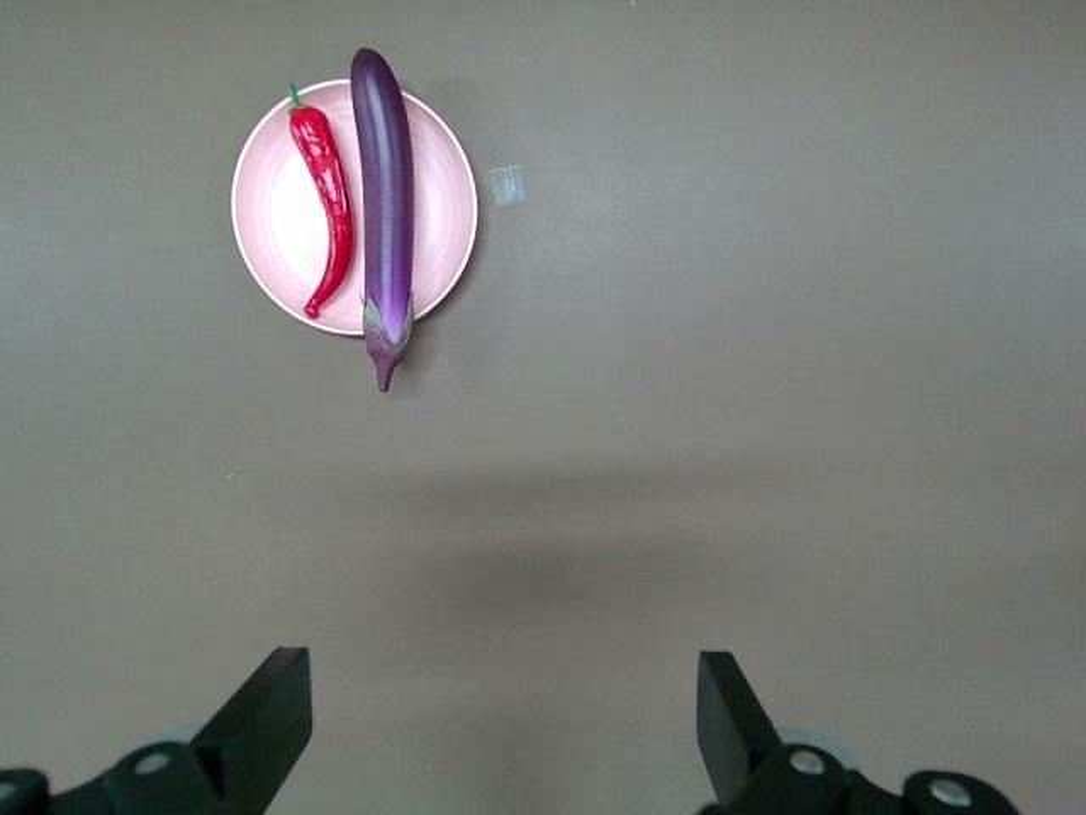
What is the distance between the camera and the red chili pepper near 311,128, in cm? 50
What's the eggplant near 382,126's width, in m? 0.04
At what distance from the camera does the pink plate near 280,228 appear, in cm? 54
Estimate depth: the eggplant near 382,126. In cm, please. 48
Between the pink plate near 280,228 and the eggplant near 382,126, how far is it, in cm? 13
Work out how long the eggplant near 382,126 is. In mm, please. 231
